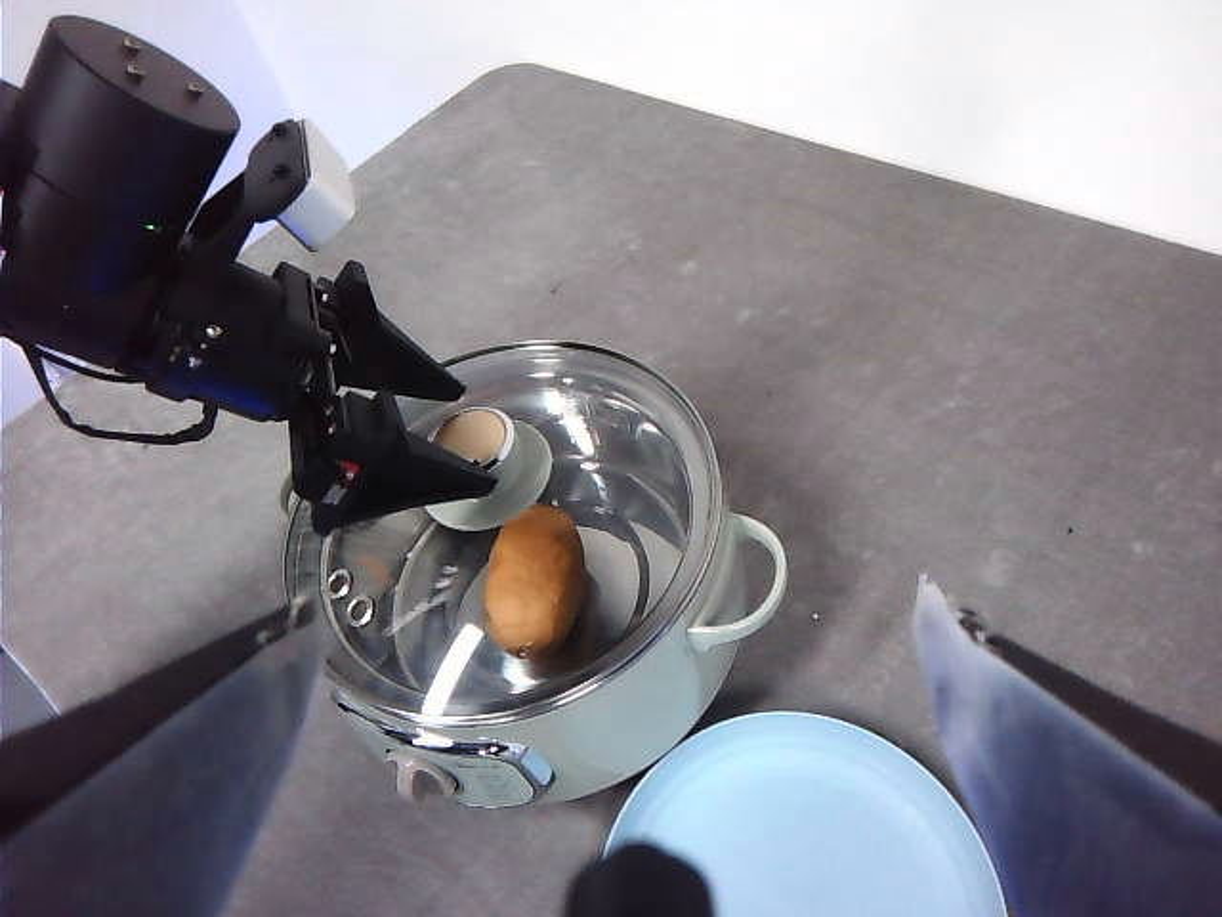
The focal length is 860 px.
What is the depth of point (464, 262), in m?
0.815
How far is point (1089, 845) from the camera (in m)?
0.093
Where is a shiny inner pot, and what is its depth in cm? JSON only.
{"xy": [396, 581], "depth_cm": 54.4}
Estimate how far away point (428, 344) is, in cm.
75.3
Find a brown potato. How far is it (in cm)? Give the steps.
Pixel: (537, 564)
Edge pixels: (487, 582), (585, 582)
Span in pixels = 585 - 487 = 98 px
Real span: about 5.4 cm
Distance = focal length * real span / span in pixels = 860 * 5.4 / 98 = 47.4 cm
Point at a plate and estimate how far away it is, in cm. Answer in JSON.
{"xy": [799, 812], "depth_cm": 47.0}
